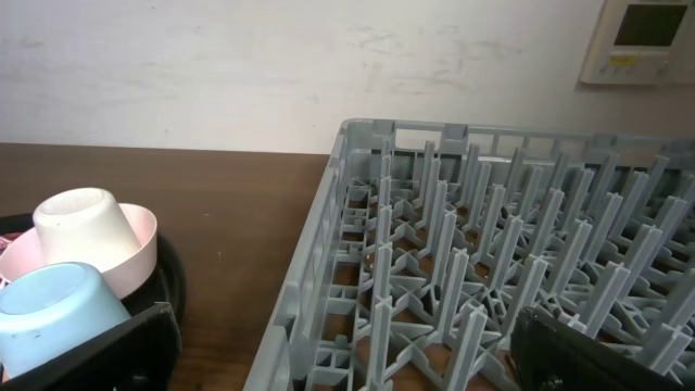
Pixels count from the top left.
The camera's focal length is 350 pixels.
How far is the small white cup @ (85, 232) laterally from where the fingertips are? Reply in plain English. Just about 21.5cm left.
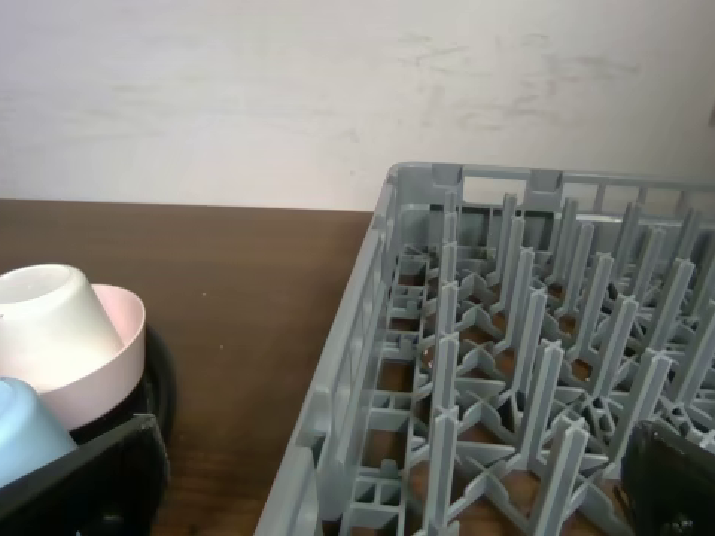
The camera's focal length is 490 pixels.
How far is the small white cup @ (48, 332) laterally from where the fingertips are? Reply in plain English. Just about 21.3cm left.
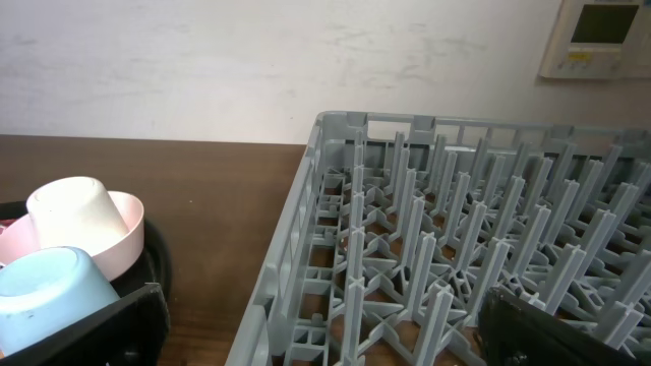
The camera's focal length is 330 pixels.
How far is the small white cup @ (75, 218) laterally from where the fingertips are? Reply in plain English. Just about 21.7cm left.
